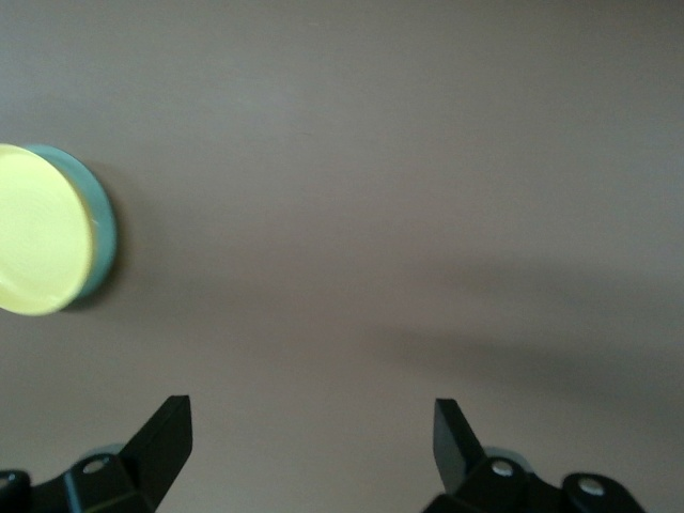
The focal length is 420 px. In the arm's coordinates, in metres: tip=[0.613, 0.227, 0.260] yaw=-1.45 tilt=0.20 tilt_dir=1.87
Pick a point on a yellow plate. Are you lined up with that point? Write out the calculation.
Yellow plate: at (46, 230)
Spot straight below the gripper: (382, 277)
Error right in the image ≈ -0.371 m
Error up in the image ≈ 0.050 m
Image right, in the arm's axes = (cos(yaw), sin(yaw)) = (cos(-1.45), sin(-1.45)) = (0.121, -0.993)
Image up, in the arm's axes = (-sin(yaw), cos(yaw)) = (0.993, 0.121)
Move = error right * image right + error up * image up = -0.371 * (0.121, -0.993) + 0.050 * (0.993, 0.121) = (0.005, 0.374) m
New position = tip + move = (0.613, 0.227) + (0.005, 0.374) = (0.618, 0.601) m
Length of the move = sqrt(0.005^2 + 0.374^2) = 0.374 m
Lined up (within 0.02 m)? 0.374 >= 0.02, so no
